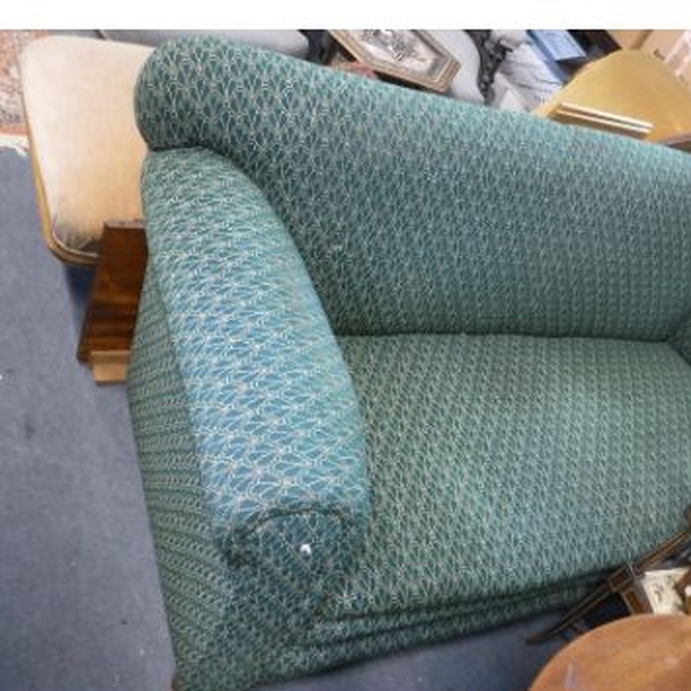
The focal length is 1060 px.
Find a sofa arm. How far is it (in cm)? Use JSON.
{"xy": [243, 369], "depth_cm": 178.6}
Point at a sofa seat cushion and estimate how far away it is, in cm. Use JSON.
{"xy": [522, 465], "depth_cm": 230.7}
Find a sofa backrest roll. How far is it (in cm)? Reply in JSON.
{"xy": [459, 198], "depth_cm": 232.4}
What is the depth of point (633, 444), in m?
2.511
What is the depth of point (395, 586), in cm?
202.6
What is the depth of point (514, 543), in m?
2.181
